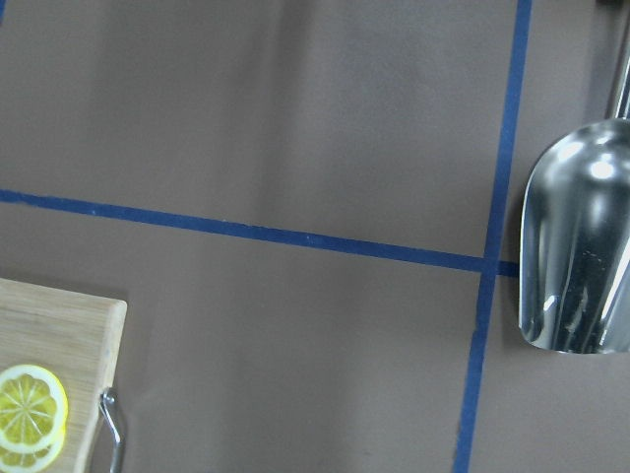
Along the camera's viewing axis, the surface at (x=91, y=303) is 317 mm out.
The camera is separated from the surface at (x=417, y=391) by 310 mm.
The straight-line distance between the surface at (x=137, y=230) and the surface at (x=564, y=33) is 334 mm.
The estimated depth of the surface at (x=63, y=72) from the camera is 344 mm.
